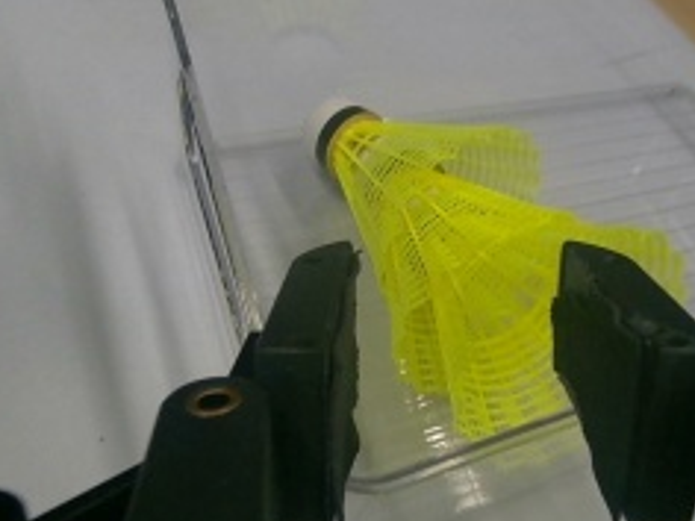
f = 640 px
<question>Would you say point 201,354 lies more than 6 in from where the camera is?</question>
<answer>Yes.</answer>
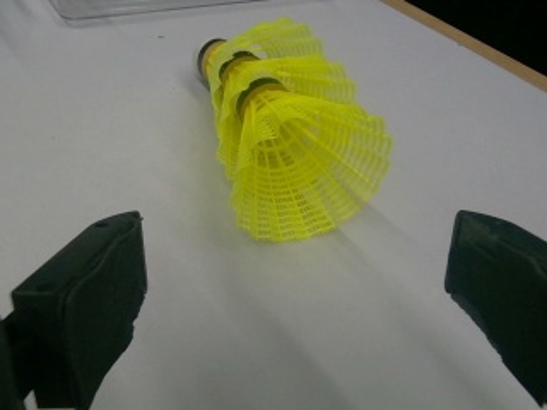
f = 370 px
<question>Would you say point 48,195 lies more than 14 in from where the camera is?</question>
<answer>No.</answer>
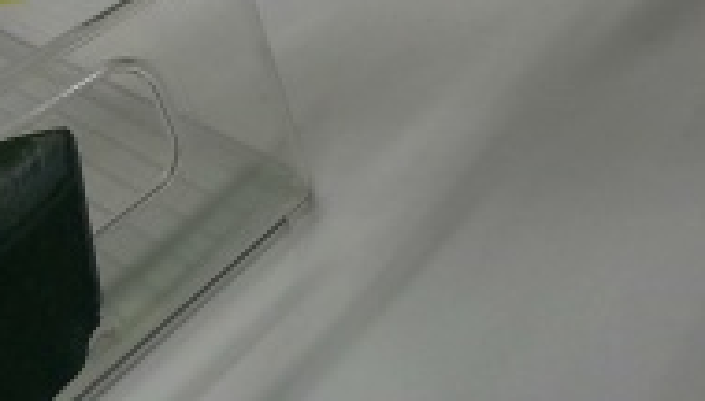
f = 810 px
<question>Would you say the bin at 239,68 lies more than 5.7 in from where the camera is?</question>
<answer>Yes.</answer>
